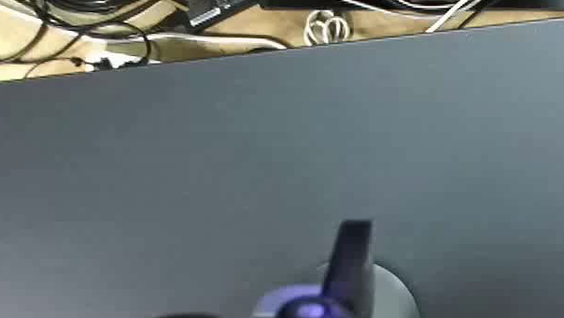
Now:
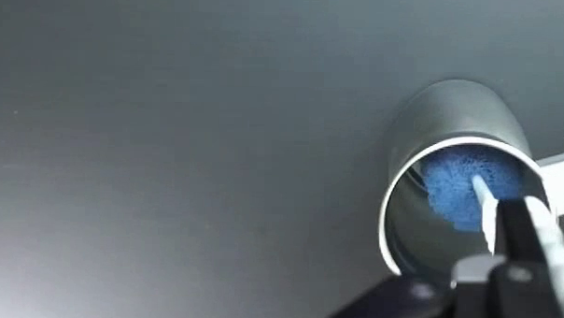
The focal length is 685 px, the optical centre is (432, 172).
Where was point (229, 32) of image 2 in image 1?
[101, 187]
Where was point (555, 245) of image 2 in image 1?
moved
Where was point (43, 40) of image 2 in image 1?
out of view
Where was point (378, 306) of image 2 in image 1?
on the gripper
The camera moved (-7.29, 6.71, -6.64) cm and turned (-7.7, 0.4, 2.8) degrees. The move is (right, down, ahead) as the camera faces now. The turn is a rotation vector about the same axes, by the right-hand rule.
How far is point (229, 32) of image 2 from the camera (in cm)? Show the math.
Same point in image 1: (101, 187)
Lens distortion: small
With the camera's turn undone = (101, 187) rotated by (7.7, -0.4, -2.8) degrees = (92, 111)
Shift in x = 92 − 229 = -137 px
Pixels from centre = 92 − 432 = -340 px
Depth = (focal length × move right − pixels from centre × move ahead) ÷ shift = (685 × (-7.29) − (-340) × (-6.64)) ÷ (-137) = (-4993.65 − 2257.6) ÷ (-137) = -7251.25 ÷ (-137) = 52.9 cm
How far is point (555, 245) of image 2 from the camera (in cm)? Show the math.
Same point in image 1: it moved, so can't triangulate
Depth by eye ≈ 15.5 cm
